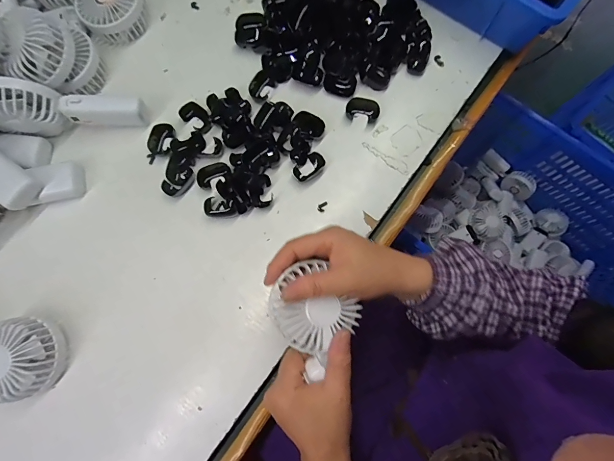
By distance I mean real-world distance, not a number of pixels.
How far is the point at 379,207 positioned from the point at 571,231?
1053 mm

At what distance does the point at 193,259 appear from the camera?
1.352ft

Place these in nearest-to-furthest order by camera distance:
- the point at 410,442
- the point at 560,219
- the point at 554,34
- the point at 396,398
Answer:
the point at 410,442 < the point at 396,398 < the point at 560,219 < the point at 554,34

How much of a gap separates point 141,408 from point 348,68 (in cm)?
48.9

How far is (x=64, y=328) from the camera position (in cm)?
39.8

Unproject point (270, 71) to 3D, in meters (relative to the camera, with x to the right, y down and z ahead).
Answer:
(-0.050, -0.216, 0.456)

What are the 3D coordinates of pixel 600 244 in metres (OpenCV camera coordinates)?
(0.949, 0.044, 1.084)

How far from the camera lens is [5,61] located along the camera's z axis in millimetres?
385

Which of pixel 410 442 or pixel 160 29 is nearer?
pixel 410 442

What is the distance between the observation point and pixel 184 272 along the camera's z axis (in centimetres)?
41.2

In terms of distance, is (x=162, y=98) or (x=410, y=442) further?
(x=162, y=98)

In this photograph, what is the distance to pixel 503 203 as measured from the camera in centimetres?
99.1

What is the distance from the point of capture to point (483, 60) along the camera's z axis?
1.511 ft

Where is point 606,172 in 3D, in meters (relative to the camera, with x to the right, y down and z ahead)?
(0.766, -0.148, 0.857)

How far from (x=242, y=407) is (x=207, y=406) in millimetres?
40

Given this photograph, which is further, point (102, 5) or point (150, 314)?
point (102, 5)

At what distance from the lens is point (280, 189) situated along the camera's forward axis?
0.42 meters

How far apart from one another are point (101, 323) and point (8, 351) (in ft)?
0.28

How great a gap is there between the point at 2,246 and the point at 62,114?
187mm

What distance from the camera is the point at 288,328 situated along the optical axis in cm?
30.7

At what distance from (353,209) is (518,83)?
5.626ft

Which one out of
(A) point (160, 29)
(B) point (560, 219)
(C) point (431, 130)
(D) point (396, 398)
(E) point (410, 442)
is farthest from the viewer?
(B) point (560, 219)

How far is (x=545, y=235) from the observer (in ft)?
3.39
